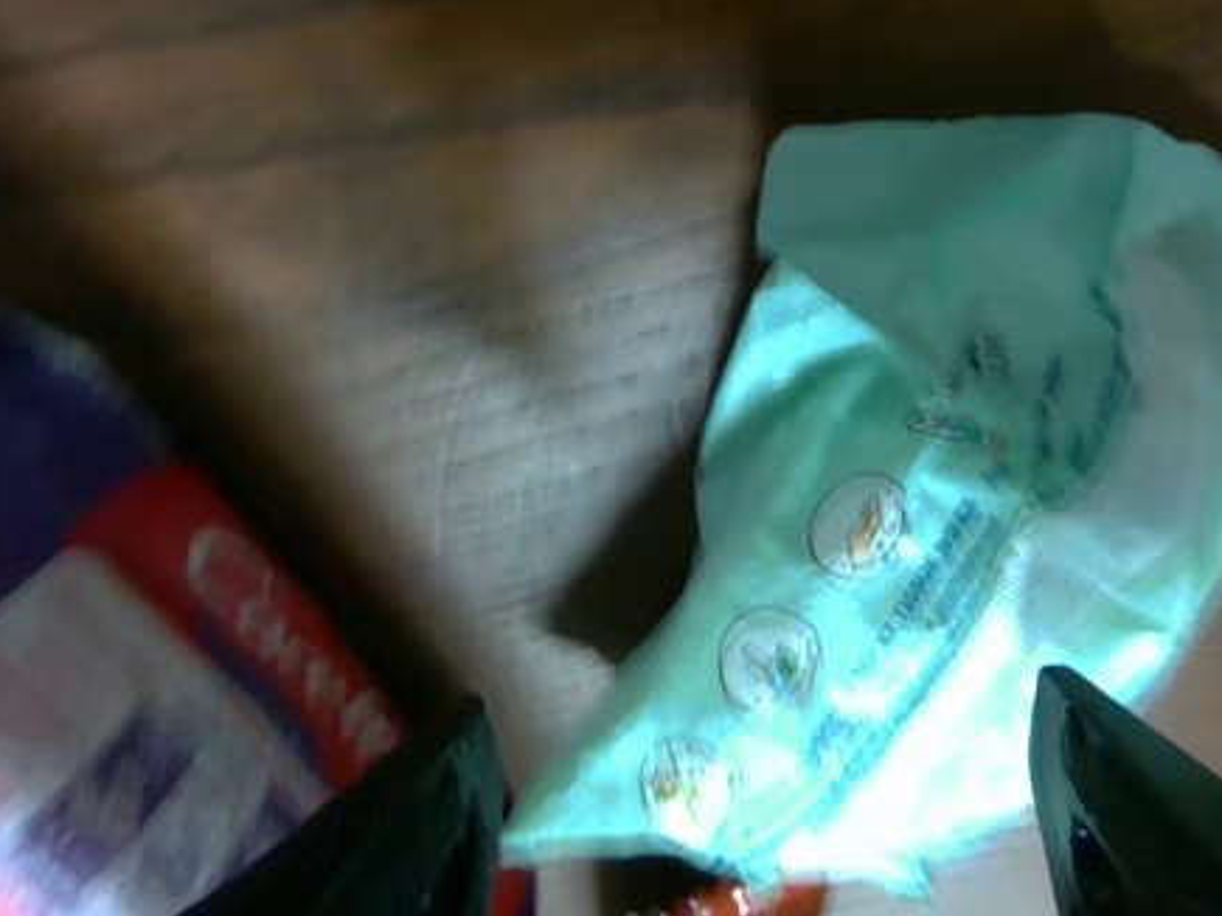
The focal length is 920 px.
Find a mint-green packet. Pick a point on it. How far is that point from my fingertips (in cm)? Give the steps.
Where the fingertips would meet: pixel (740, 764), depth ≈ 9.5 cm
Mint-green packet: pixel (1021, 417), depth ≈ 10.0 cm
Ahead = object depth − fingertip depth = 10.0 − 9.5 = 0.5 cm
Right of the fingertips ≈ 3.1 cm
Down from the fingertips ≈ -3.6 cm
Total distance = √(ahead² + right² + down²) = √(0.5² + 3.1² + (-3.6)²) = 4.8 cm
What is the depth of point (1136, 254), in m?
0.10
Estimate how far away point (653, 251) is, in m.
0.11
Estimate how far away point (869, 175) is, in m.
0.11
